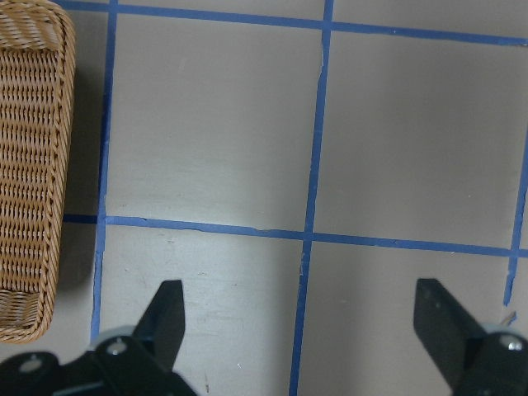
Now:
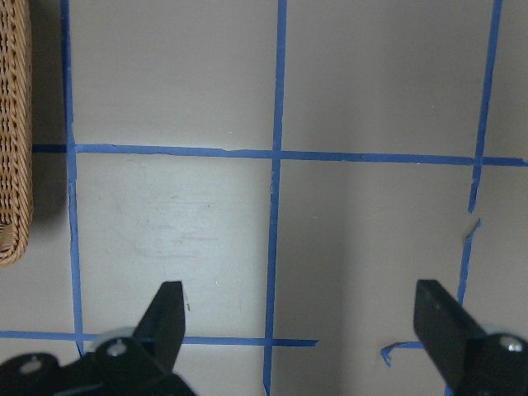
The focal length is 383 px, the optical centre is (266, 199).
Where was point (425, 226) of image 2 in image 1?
hidden
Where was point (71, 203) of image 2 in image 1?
[97, 274]
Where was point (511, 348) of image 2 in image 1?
on the gripper
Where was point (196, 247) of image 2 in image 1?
[220, 327]
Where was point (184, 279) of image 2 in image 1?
[205, 357]
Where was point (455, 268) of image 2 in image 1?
hidden
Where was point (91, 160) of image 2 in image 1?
[120, 232]
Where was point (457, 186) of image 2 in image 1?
[492, 278]
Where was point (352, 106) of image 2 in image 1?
[386, 191]
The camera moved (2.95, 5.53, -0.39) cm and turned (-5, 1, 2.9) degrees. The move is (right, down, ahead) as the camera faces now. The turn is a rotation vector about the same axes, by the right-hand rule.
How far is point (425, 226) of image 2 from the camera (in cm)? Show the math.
Same point in image 1: hidden, so can't triangulate
Depth ≈ 46.7 cm
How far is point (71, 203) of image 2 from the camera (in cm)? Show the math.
Same point in image 1: (97, 274)
Lens distortion: small
Corrected for the turn = (97, 274) rotated by (5, -1, -2.9) degrees = (95, 249)
Shift in y = 249 − 203 = 46 px
Pixels from centre = 249 − 199 = 50 px
Depth = (focal length × move down − pixels from centre × move ahead) / shift = (383 × 5.53 − 50 × (-0.39)) / 46 = (2117.99 − (-19.5)) / 46 = 2137.49 / 46 = 46.5 cm
